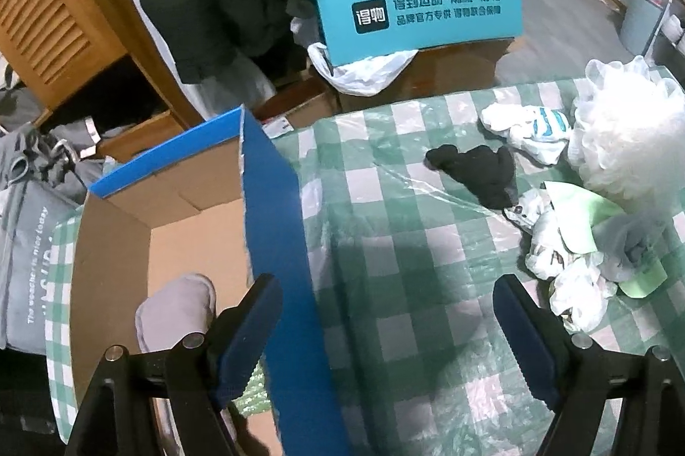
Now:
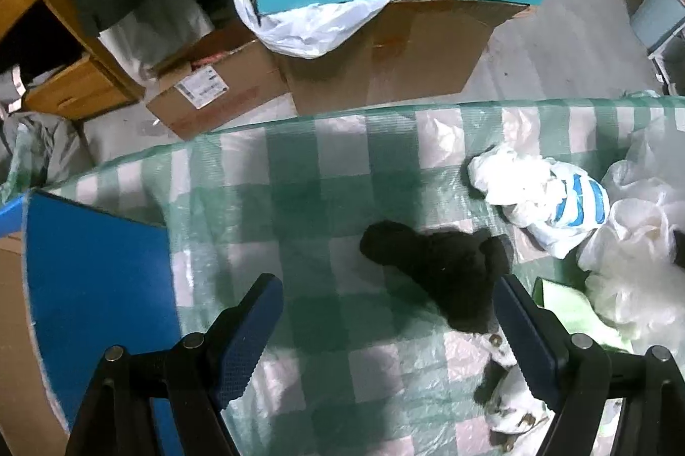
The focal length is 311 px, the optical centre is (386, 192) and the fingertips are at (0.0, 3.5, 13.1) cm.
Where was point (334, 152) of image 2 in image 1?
[403, 120]
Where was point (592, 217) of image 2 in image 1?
[557, 128]
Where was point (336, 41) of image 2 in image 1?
[386, 81]
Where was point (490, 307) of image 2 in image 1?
[510, 189]
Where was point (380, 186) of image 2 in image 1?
[431, 135]
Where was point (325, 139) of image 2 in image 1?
[397, 114]
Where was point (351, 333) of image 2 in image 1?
[425, 217]
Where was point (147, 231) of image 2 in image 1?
[289, 170]
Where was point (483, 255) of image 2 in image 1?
[497, 158]
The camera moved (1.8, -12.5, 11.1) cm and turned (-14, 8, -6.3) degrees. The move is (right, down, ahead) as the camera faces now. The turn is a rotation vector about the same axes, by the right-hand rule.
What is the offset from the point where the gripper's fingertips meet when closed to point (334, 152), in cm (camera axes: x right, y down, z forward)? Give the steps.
In image 1: (403, 120)
Lens distortion: small
With the camera's turn undone = (403, 120) rotated by (14, -8, 6.3) degrees = (372, 33)
Shift in y = 33 - 152 = -119 px
Pixels from centre = 33 - 192 = -159 px
Depth = (focal length * move down - pixels from centre * move ahead) / shift = (311 * (-12.5) - (-159) * 11.1) / (-119) = (-3887.5 - (-1764.9)) / (-119) = -2122.6 / (-119) = 17.8 cm
Right of the camera = (x - centre x) * depth / focal length = (334 - 386) * 17.8 / 311 = -3.0 cm
Down from the camera = (y - centre y) * depth / focal length = (152 - 192) * 17.8 / 311 = -2.3 cm
Offset = (right, down, depth) - fingertips = (-3.0, -2.3, 17.8) - (0.0, 3.5, 13.1) = (-3.0, -5.8, 4.7) cm
Between the fingers? no
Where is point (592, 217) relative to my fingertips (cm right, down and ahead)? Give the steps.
In image 1: (557, 128)
Lens distortion: too large to triangulate
Depth by eye ~ 14.9 cm
Right of the camera ~ 11.8 cm
Down from the camera ~ 1.4 cm
Offset = (right, down, depth) - fingertips = (11.8, 1.4, 14.9) - (0.0, 3.5, 13.1) = (11.8, -2.1, 1.8) cm
Between the fingers? no
